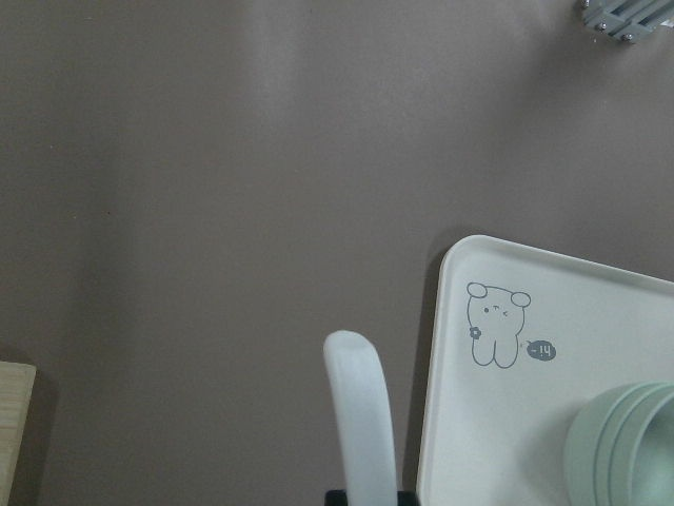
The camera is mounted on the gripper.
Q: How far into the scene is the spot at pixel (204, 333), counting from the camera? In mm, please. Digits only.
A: 321
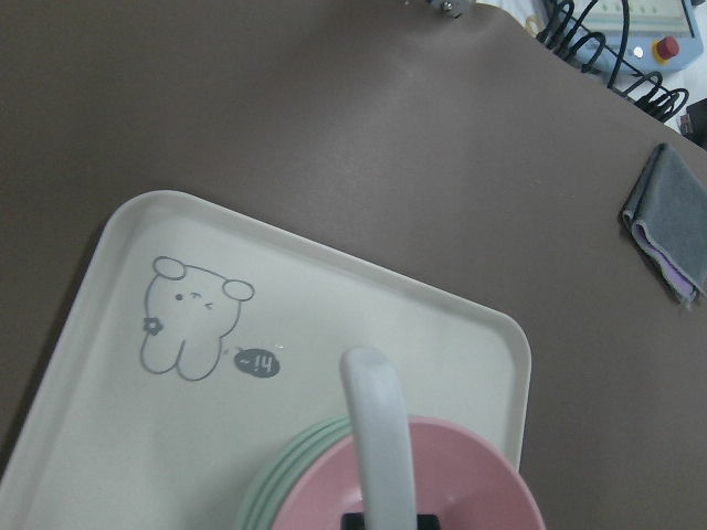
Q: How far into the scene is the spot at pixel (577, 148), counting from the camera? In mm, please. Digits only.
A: 479
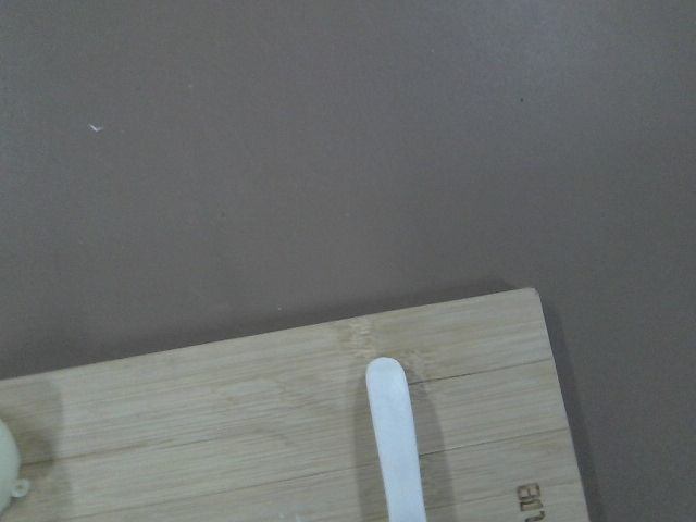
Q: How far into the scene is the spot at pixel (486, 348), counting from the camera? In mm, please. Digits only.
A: 231
